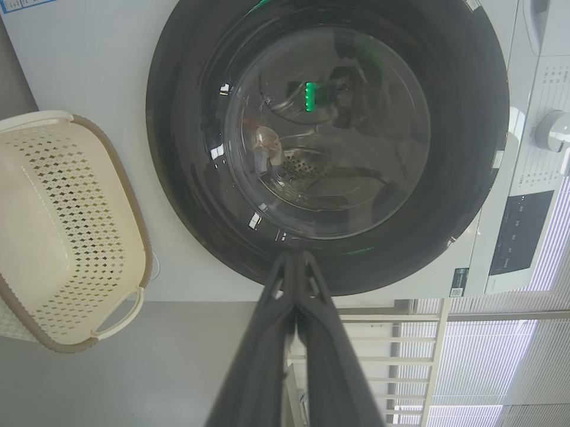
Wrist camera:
**Question:** How far is the white round dial at (556, 131) from me, looking through this camera (centimetres)? Leave out the unit.
**Answer:** 37.5

**Question:** how far away is the spot at pixel (423, 292) from the camera in this shot
Answer in centimetres. Leave out the unit.
**Answer:** 51.6

**Question:** Let me know whether the spot at pixel (281, 113) is farther from the camera than 80 cm.
**Answer:** no

**Question:** How far does the camera sit from the spot at pixel (517, 108) (centimetres)? Leave out the unit.
**Answer:** 37.9

**Question:** Does the spot at pixel (0, 32) sit beyond the 80 cm mark from the camera?
**Answer:** no

**Question:** Which is more close to camera, the spot at pixel (342, 146) or the spot at pixel (222, 22)?
**Answer:** spot at pixel (222, 22)

**Question:** How far into the scene is the spot at pixel (513, 56), counting from the camera (centimetres)? Leave out the unit.
**Answer:** 35.7

**Question:** How far would I have to move to get from the spot at pixel (342, 146) to the white round dial at (556, 131) in a straight line (centimetres)? Leave out the unit.
**Answer:** 29.8

